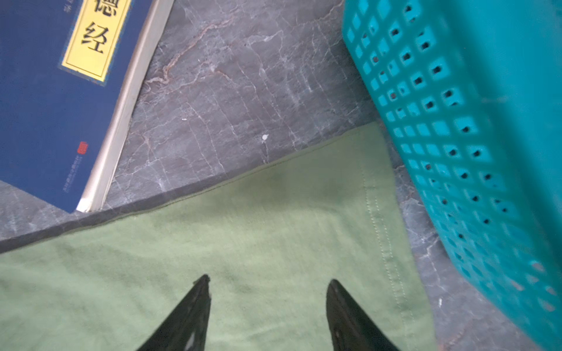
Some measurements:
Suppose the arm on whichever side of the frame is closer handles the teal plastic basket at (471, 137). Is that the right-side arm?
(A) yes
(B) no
(A)
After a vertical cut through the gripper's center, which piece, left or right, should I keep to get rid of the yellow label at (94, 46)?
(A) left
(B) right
(B)
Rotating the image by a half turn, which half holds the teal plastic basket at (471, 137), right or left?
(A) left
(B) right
(A)
